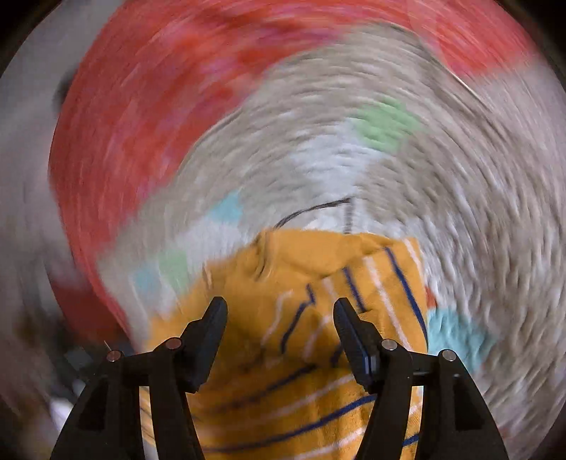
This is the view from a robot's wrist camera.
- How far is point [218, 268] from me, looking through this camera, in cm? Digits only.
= 27.5
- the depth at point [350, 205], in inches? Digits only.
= 9.0
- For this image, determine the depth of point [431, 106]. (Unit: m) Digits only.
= 0.172
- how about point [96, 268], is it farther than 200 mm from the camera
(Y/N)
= Y.
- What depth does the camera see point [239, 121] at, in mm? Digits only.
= 243
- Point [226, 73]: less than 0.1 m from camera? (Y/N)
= N.
